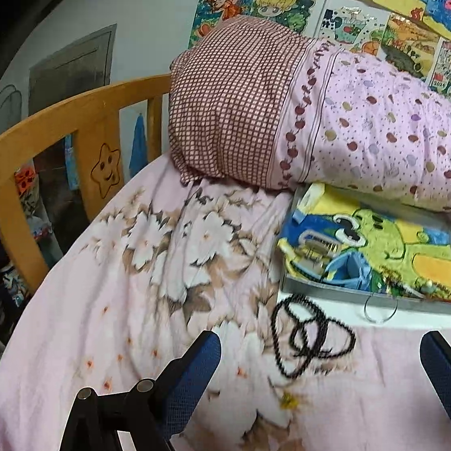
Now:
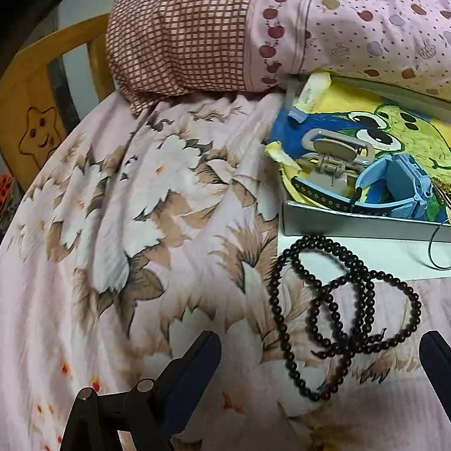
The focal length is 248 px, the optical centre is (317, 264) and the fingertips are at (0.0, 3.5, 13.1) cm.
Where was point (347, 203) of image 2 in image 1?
[319, 279]
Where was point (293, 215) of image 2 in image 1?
[288, 282]
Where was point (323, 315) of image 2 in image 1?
[298, 336]
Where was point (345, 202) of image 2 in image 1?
[317, 279]
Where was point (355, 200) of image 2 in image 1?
[324, 277]
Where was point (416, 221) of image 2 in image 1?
[356, 292]
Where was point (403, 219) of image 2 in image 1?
[350, 291]
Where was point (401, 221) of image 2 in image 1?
[348, 292]
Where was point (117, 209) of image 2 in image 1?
[181, 256]
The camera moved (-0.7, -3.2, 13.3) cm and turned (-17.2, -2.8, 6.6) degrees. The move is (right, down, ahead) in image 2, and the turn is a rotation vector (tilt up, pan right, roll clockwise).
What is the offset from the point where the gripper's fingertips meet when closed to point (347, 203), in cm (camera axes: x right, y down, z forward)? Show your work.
In image 1: (319, 279)
Lens distortion: too large to triangulate
Estimated depth: about 16.4 cm
Right of the camera = (x - centre x) * depth / focal length = (347 - 317) * 16.4 / 248 = 2.0 cm
Down from the camera = (y - centre y) * depth / focal length = (203 - 264) * 16.4 / 248 = -4.0 cm
From the fingertips = (right, down, depth) - fingertips = (2.0, -4.0, 16.4) - (0.0, 3.5, 13.1) = (2.0, -7.5, 3.3) cm
Between the fingers? no
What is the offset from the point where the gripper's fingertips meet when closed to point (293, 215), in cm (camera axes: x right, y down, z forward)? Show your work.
In image 1: (288, 282)
Lens distortion: small
Without the rotation = (288, 282) rotated by (17.2, 2.8, -6.6) degrees = (298, 209)
Shift in y = 209 - 215 = -6 px, too small to triangulate
Estimated depth: about 15.9 cm
Right of the camera = (x - centre x) * depth / focal length = (293 - 317) * 15.9 / 248 = -1.5 cm
Down from the camera = (y - centre y) * depth / focal length = (215 - 264) * 15.9 / 248 = -3.1 cm
From the fingertips = (right, down, depth) - fingertips = (-1.5, -3.1, 15.9) - (0.0, 3.5, 13.1) = (-1.5, -6.6, 2.8) cm
Between the fingers? no
